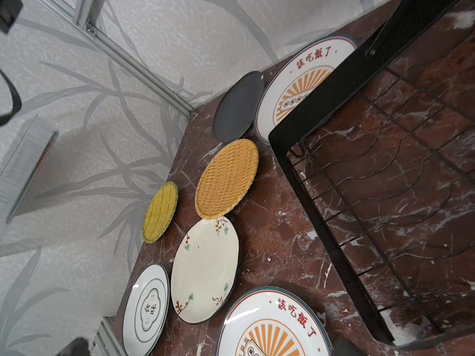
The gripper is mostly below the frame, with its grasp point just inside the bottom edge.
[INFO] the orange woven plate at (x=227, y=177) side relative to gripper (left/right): Right
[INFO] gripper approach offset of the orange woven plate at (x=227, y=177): 436 millimeters
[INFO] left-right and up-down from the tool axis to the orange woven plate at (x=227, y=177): 48 millimeters to the right and 90 millimeters down
